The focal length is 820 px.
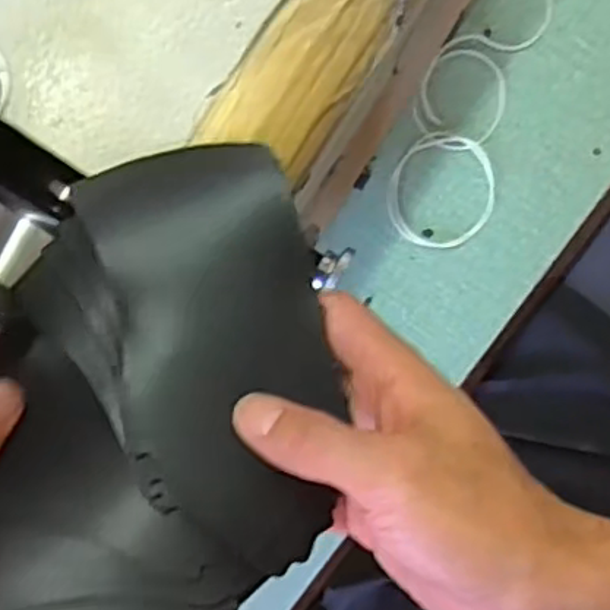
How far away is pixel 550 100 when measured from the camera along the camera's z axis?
45.8cm

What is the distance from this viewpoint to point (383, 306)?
1.497ft

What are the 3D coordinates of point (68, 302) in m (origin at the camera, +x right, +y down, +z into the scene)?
(-0.086, 0.000, 0.297)

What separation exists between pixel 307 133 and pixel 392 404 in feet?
0.371

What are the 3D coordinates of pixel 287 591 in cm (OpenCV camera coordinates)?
(-1.0, 16.8, 46.2)

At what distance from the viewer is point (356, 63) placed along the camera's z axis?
0.319 meters

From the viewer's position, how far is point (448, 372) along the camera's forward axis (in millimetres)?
456

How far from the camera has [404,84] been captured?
0.442 m

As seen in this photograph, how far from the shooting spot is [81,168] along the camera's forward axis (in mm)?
304

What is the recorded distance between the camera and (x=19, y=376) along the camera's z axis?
0.970ft

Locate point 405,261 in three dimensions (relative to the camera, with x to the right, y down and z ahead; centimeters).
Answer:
(5.5, -2.3, 45.5)

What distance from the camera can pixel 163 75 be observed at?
30.4 centimetres

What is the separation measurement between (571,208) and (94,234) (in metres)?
0.277

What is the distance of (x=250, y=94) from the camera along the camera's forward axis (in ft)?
1.000
